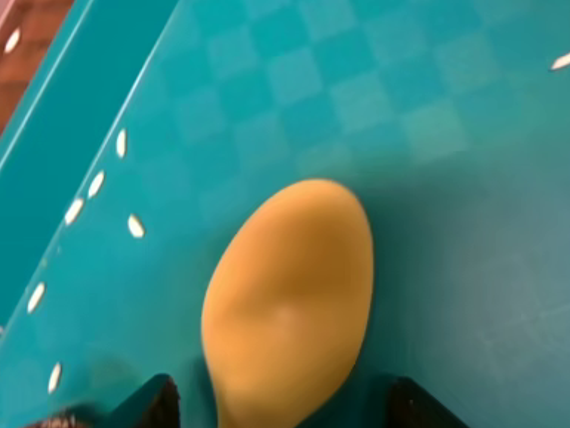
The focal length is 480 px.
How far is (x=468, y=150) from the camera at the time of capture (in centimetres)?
10.5

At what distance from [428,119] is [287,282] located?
0.164ft

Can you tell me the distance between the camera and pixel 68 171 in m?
0.12

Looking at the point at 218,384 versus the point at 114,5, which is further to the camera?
the point at 114,5

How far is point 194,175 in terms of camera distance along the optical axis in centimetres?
11.7

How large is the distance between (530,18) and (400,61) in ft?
0.10

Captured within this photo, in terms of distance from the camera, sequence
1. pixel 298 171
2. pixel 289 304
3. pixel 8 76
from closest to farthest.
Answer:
pixel 289 304 < pixel 298 171 < pixel 8 76

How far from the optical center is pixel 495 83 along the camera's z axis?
107 mm

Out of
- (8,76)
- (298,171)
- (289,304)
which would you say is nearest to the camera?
(289,304)

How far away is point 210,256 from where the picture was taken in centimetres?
11.2

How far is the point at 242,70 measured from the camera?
4.72 inches

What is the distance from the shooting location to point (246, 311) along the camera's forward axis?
9.0 cm

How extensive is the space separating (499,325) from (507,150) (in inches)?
1.46

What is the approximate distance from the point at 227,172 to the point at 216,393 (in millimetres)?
50

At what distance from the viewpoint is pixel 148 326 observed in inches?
4.44

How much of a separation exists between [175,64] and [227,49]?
0.047 ft

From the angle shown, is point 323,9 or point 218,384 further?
point 323,9

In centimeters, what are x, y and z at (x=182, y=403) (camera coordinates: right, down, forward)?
(-2.3, 4.3, 10.8)

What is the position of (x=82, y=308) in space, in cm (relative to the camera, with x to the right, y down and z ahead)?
(-5.0, 2.3, 11.7)

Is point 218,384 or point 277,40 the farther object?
point 277,40

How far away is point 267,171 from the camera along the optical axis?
114 millimetres

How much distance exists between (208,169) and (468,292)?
0.07 m

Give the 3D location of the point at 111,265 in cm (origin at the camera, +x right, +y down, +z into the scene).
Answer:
(-4.3, 1.3, 11.8)
